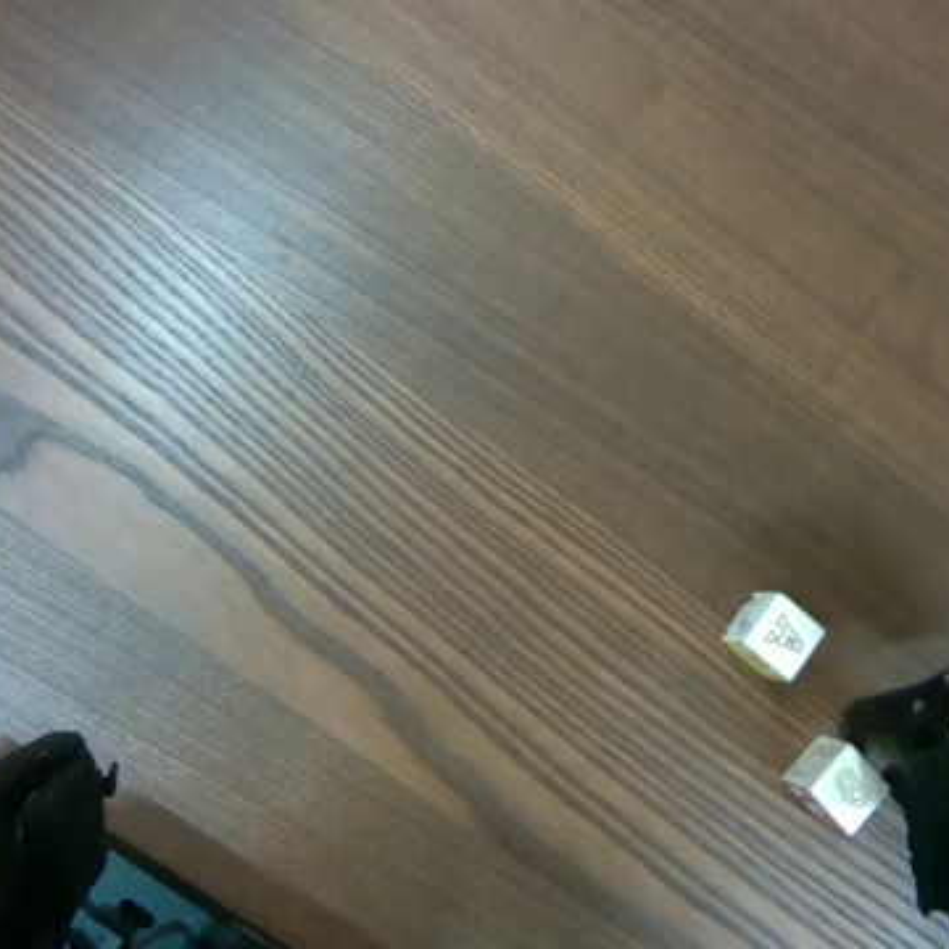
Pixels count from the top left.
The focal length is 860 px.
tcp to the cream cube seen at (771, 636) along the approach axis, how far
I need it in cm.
That'd be 25.0cm.
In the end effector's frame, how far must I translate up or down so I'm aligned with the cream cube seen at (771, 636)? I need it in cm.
The gripper should go 16.7cm down.
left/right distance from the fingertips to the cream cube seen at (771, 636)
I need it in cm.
11.6cm right or so.
